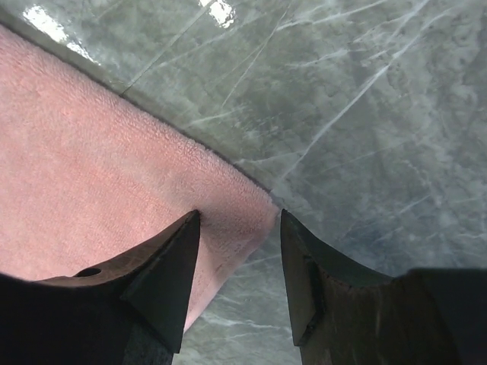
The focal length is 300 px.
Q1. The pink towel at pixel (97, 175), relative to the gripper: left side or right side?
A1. left

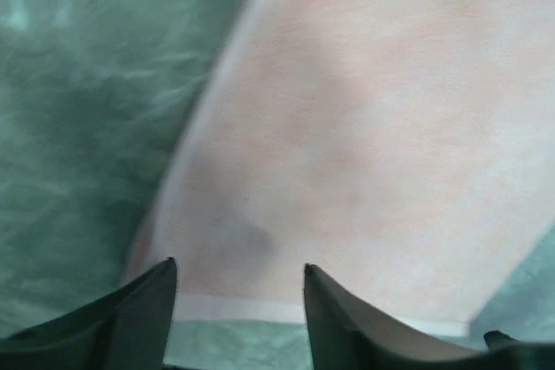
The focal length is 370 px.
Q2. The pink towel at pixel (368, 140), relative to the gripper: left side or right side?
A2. right

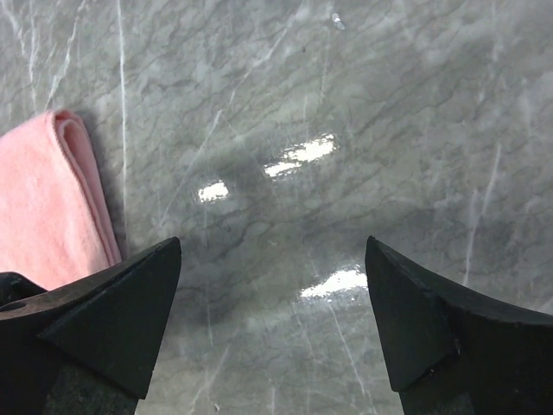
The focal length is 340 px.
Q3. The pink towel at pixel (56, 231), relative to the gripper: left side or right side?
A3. left

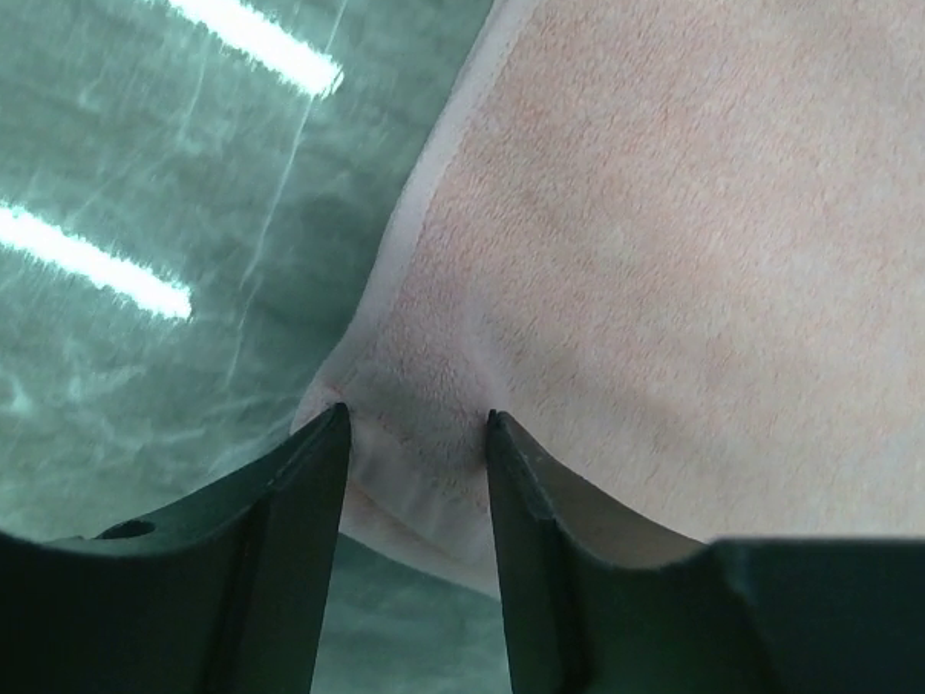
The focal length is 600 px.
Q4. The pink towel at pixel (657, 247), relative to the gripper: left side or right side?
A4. right

